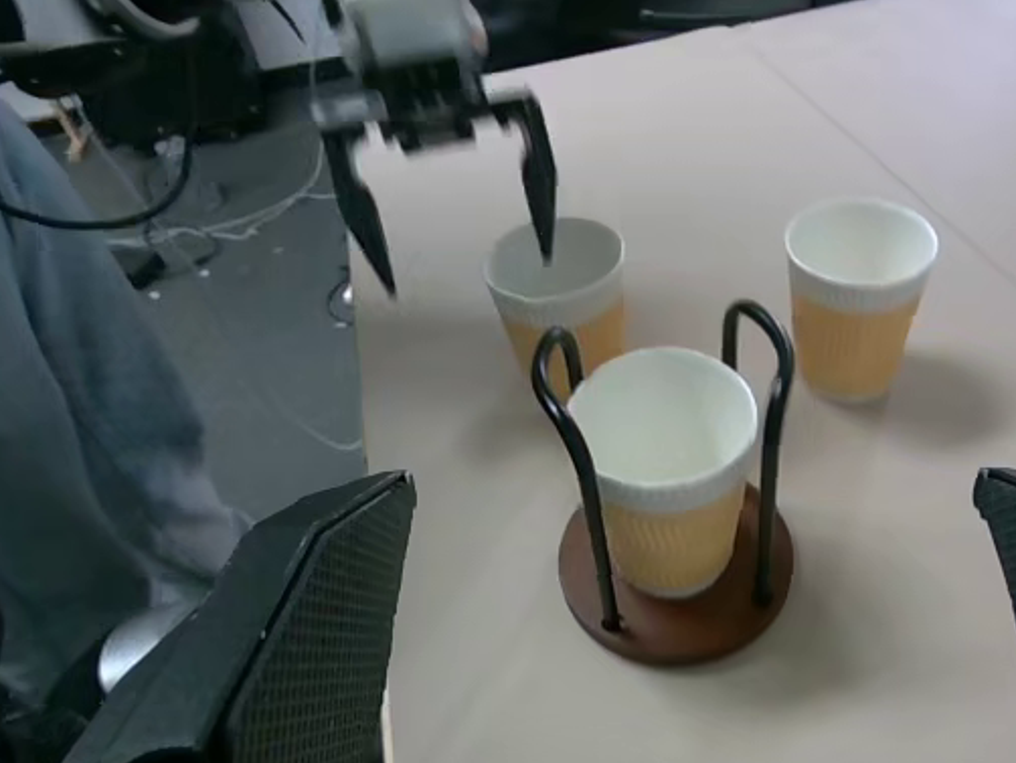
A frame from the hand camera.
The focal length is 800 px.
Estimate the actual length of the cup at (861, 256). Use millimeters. It comes to about 100 millimeters.
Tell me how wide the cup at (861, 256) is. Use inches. The cup at (861, 256): about 2.4 inches.
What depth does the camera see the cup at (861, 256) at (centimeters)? That's 40.9 centimeters.
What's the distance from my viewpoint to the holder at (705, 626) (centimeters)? Roughly 32.6 centimeters from the viewpoint.
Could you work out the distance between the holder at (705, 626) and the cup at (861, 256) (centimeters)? That's roughly 20.8 centimeters.
